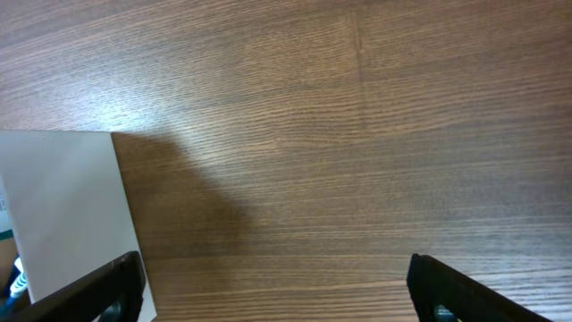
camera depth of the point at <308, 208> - 0.248 m
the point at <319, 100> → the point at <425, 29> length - 0.097 m
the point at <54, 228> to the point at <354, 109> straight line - 0.238 m
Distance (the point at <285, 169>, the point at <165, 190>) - 0.116 m
